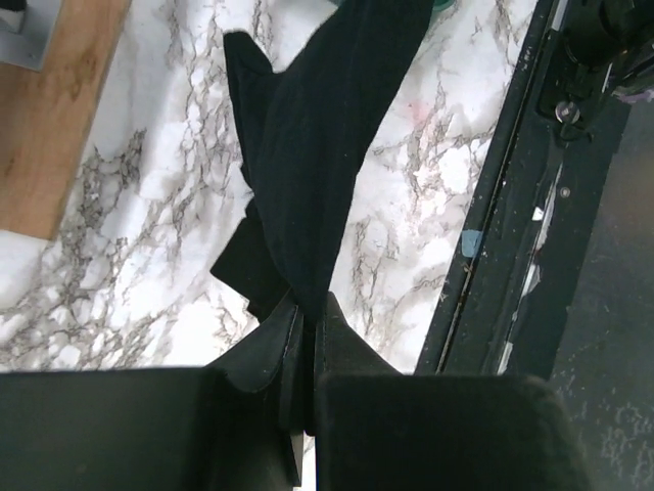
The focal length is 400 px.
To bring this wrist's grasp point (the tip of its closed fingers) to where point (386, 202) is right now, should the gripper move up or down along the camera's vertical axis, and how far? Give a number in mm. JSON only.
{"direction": "up", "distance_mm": 74}

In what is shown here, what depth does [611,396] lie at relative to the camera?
1.537ft

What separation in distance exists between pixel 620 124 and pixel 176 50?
54.0 cm

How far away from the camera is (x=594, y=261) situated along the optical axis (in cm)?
47.6

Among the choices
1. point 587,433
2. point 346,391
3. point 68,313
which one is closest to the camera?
point 346,391

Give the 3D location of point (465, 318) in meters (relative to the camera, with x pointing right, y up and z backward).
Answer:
(0.158, -0.079, -0.464)

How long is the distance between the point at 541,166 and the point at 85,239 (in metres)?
0.53

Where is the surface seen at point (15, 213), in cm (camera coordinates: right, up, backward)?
(-32.8, 3.9, -41.3)

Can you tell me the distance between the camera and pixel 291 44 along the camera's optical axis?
0.46m

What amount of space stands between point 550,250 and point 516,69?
0.22m

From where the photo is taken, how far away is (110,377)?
0.03 m

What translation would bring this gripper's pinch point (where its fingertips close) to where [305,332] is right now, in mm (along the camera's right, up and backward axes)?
(0, -1, 51)

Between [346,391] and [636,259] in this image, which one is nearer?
[346,391]

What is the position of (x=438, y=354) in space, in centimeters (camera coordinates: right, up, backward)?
(12.6, -12.0, -46.0)

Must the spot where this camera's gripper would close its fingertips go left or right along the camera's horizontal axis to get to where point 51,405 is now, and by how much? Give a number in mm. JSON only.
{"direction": "left", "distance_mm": 16}

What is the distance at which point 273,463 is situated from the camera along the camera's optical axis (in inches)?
2.37

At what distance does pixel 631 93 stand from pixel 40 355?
2.459 feet

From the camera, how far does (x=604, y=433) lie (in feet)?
1.53

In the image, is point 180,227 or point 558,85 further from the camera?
point 558,85

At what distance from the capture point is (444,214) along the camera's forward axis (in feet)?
1.53

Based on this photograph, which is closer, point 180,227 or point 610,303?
point 180,227

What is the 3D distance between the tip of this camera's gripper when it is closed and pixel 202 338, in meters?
0.32

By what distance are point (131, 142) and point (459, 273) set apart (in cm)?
40.0

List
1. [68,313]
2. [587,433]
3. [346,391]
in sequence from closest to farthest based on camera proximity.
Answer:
[346,391]
[68,313]
[587,433]

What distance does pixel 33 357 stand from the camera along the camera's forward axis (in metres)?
0.42

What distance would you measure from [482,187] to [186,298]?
36.4 centimetres

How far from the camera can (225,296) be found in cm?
43.9
